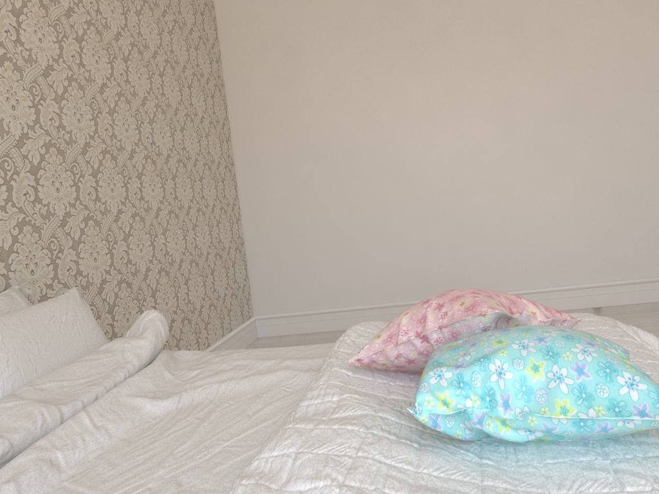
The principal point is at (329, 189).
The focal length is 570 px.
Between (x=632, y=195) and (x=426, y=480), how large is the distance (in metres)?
3.49

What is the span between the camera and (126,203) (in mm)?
2620

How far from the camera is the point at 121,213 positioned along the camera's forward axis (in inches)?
101

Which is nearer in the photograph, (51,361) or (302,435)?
(302,435)

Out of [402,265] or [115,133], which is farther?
[402,265]

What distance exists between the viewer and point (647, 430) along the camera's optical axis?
80 centimetres

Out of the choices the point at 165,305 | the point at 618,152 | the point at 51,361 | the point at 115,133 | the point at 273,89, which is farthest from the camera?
the point at 273,89

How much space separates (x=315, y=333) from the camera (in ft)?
13.1

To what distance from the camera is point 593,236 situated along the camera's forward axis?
370 centimetres

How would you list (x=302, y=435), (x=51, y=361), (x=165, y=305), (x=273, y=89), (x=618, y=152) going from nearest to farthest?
(x=302, y=435) → (x=51, y=361) → (x=165, y=305) → (x=618, y=152) → (x=273, y=89)

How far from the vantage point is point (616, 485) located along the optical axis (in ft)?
2.24

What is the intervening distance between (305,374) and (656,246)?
314 centimetres

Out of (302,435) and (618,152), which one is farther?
(618,152)

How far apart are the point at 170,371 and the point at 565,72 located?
324 cm

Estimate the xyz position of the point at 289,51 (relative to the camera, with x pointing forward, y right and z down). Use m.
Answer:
(4.07, -0.29, -0.99)

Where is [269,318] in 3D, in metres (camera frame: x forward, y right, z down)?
(4.08, -0.43, 0.93)

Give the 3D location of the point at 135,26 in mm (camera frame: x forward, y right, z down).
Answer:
(2933, -1002, -846)

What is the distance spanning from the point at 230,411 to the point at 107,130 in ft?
5.69

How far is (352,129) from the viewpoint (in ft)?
13.1

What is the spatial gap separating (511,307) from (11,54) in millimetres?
1864

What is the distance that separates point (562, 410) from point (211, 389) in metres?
0.83

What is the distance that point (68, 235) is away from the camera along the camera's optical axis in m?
2.18

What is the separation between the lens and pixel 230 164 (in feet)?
13.3
